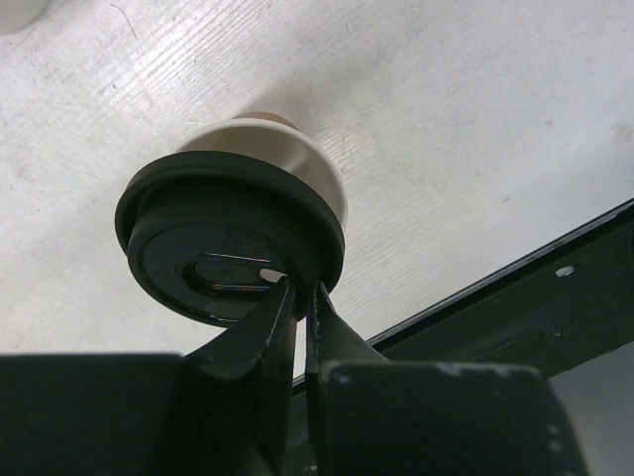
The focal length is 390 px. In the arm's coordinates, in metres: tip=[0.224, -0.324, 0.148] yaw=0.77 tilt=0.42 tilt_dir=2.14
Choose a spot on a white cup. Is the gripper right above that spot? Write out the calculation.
White cup: at (263, 136)
Spot straight below the gripper: (293, 179)
Gap right in the picture ≈ -0.013 m
Gap up in the picture ≈ 0.051 m
Picture right, in the arm's axes = (cos(yaw), sin(yaw)) = (cos(0.77), sin(0.77)) = (0.718, 0.696)
Picture up, in the arm's axes = (-sin(yaw), cos(yaw)) = (-0.696, 0.718)
Move = gap right × picture right + gap up × picture up = -0.013 × (0.718, 0.696) + 0.051 × (-0.696, 0.718) = (-0.045, 0.028) m
Target = tip + move = (0.224, -0.324) + (-0.045, 0.028) = (0.179, -0.296) m
Distance to move = √((-0.045)² + 0.028²) = 0.053 m
Lined up (within 0.02 m)? 0.053 ≥ 0.02, so no
